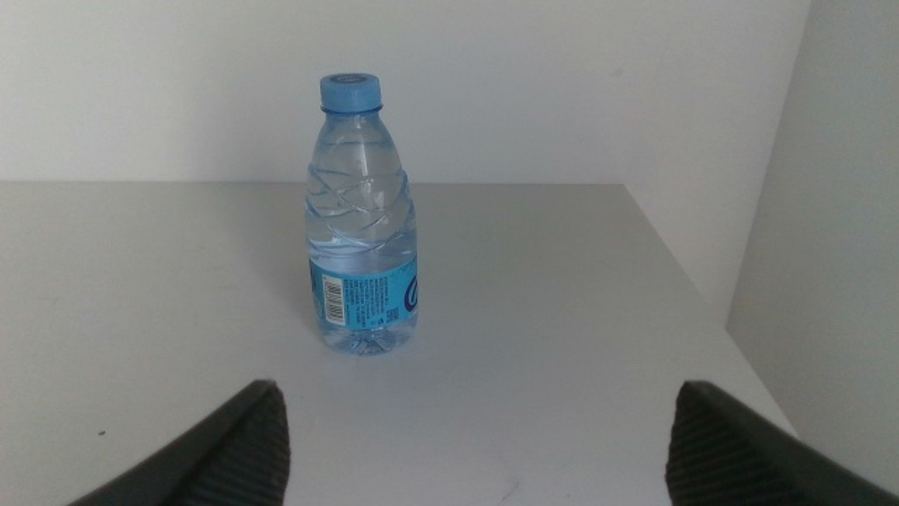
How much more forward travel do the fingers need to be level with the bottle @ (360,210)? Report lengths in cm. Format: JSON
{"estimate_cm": 24}
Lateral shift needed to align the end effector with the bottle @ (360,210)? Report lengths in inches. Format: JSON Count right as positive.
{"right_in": -2}
